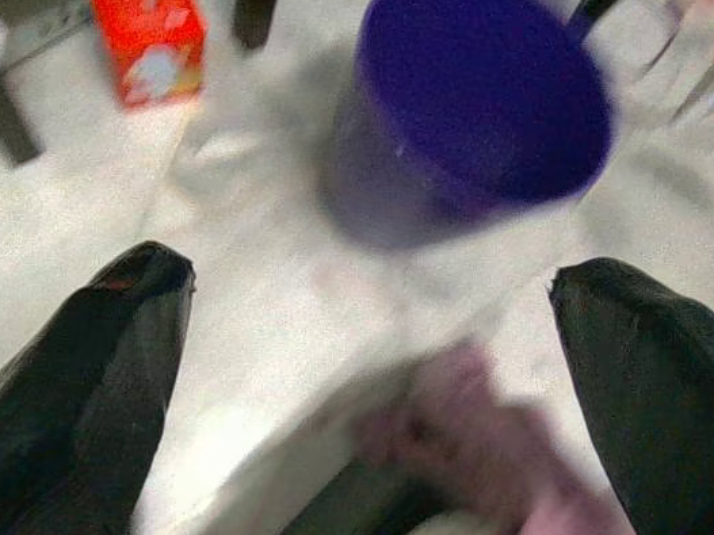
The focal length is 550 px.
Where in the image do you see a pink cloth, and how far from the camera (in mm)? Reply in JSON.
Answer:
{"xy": [477, 473], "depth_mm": 399}

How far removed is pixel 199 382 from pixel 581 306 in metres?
0.612

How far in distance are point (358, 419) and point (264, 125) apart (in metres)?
0.421

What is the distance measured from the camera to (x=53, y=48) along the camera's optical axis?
2.292 feet

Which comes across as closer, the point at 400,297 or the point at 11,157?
the point at 11,157

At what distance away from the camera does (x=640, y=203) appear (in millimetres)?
965

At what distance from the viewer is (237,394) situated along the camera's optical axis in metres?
0.656

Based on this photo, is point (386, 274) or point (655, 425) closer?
point (655, 425)

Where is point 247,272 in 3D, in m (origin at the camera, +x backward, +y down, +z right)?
(-0.705, 0.006, -0.141)

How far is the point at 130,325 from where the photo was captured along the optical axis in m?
0.068

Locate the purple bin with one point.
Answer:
(477, 80)

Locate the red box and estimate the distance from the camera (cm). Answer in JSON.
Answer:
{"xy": [145, 30], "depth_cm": 61.6}

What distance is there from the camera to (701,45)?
1161mm

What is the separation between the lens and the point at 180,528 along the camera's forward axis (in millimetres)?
590

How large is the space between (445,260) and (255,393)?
0.332 meters

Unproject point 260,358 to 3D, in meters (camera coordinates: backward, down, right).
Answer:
(-0.679, 0.111, -0.118)

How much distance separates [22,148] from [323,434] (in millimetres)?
495

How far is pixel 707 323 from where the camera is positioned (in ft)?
0.239

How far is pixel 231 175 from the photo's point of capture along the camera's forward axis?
2.418 ft

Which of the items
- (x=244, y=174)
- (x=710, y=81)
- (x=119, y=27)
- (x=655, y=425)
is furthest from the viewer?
(x=710, y=81)
